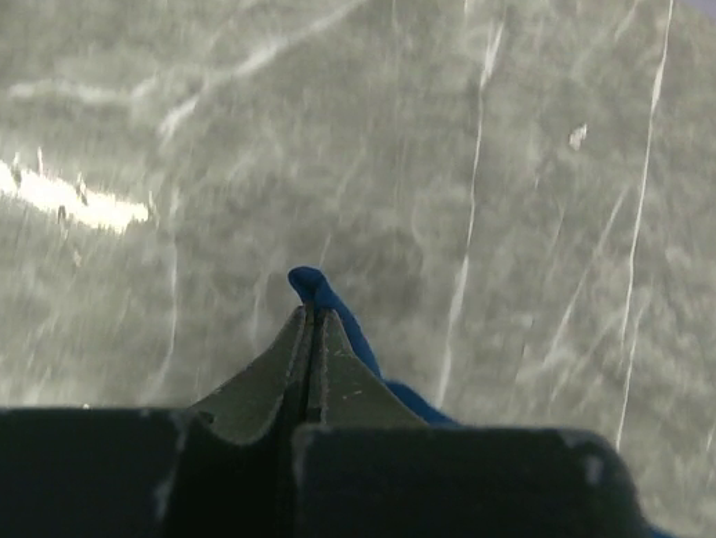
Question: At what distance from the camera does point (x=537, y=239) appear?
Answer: about 26.4 cm

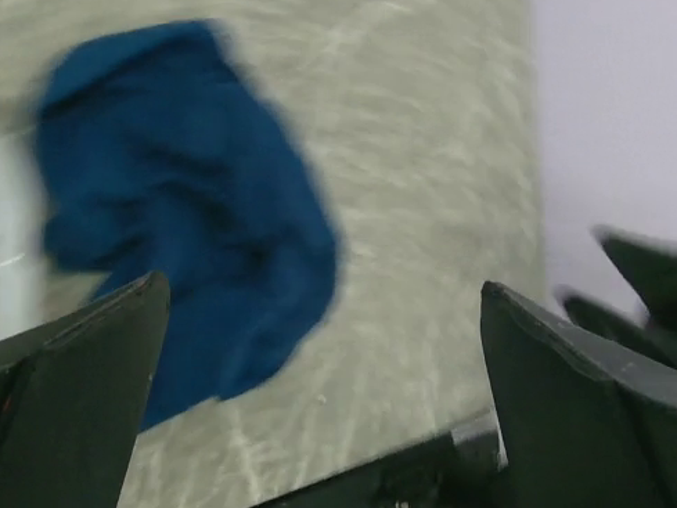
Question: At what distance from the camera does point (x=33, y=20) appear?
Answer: about 35.4 cm

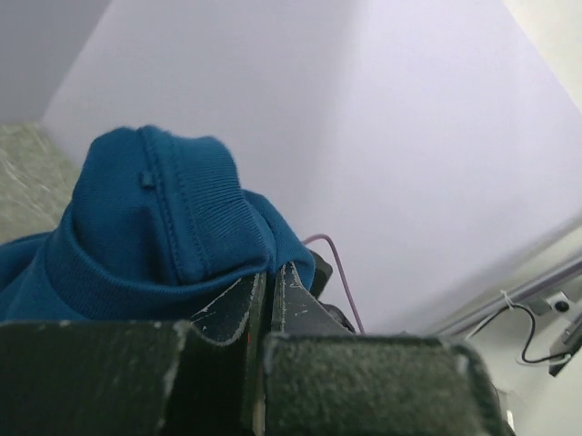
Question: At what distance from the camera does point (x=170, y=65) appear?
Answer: about 74.8 cm

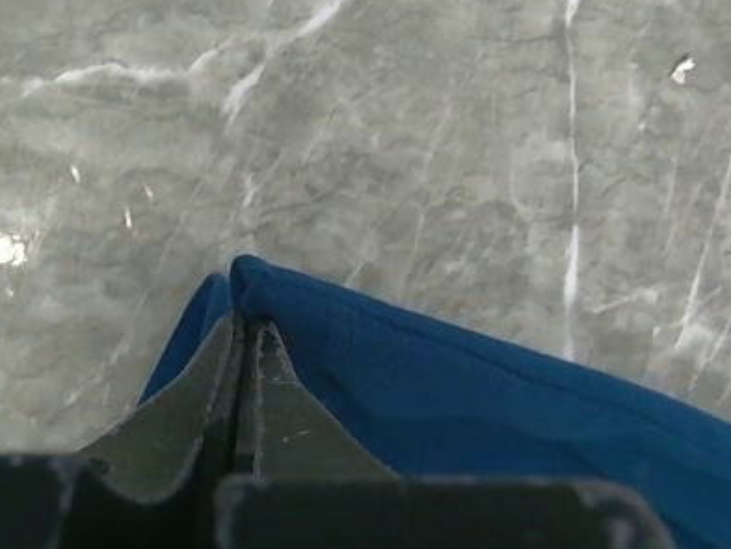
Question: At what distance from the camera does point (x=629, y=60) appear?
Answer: about 30.3 cm

